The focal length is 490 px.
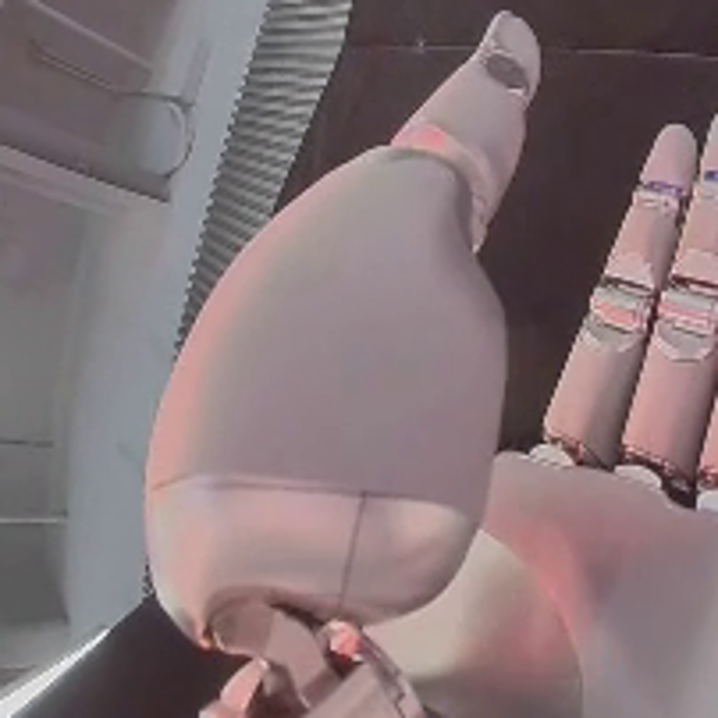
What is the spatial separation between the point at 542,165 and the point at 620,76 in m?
0.175

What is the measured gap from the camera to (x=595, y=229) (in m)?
0.645

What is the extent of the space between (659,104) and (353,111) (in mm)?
693

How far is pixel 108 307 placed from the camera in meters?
1.908

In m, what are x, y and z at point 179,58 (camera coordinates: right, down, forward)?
(-0.755, -0.867, 1.727)

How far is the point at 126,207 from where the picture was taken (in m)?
1.808

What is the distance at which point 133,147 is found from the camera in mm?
1852

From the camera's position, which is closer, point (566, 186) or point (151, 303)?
point (566, 186)

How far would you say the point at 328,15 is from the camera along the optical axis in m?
1.182

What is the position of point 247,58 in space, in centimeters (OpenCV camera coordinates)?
(-40.6, -74.8, 146.7)

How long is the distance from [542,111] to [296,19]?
913 mm

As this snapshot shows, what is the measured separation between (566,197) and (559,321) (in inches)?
6.24

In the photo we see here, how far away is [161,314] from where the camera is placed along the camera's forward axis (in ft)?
5.706

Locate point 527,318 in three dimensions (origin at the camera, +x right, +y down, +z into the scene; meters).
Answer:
(0.262, -0.047, 0.728)

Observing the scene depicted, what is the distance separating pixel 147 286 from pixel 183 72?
64.3cm

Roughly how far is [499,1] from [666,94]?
376 millimetres

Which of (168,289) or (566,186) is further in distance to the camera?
(168,289)

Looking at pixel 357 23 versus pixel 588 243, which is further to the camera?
pixel 357 23

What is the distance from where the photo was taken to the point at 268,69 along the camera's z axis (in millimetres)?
1381

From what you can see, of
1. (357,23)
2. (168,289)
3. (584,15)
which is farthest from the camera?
(168,289)

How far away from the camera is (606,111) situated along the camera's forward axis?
24.66 inches

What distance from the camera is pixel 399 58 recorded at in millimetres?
960

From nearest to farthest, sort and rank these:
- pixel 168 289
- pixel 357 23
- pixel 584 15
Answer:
pixel 584 15 < pixel 357 23 < pixel 168 289
